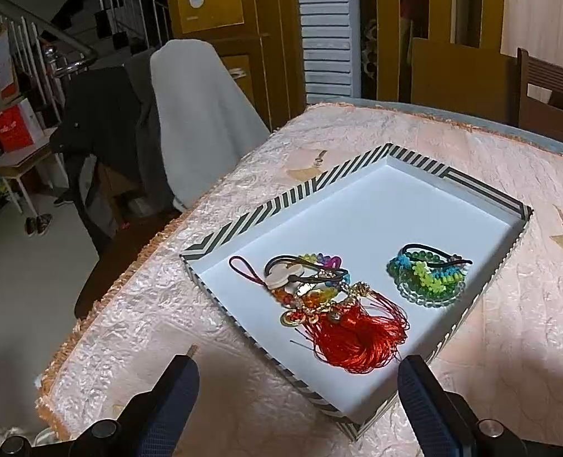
(1) Compute the depth of pixel 299,332 in camera coordinates. No need to be exact.
Solution: 27 cm
(2) From the camera's viewpoint, is pixel 270,257 closer in than pixel 412,447? True or false?
Solution: false
(3) What distance is pixel 200,14 from the camera at? No need to be exact.
Solution: 109 cm
(4) I'd like the distance from the camera to pixel 402,414. No need to be exact.
Solution: 21 cm
(5) Pixel 518,346 is how far from the camera? No need to be exact.
Solution: 23 cm
(6) Camera distance of pixel 348,323? No need to be exact.
Solution: 27 cm
(7) How far do you reckon pixel 200,14 is from pixel 402,414? No need to be exact.
Solution: 136 cm
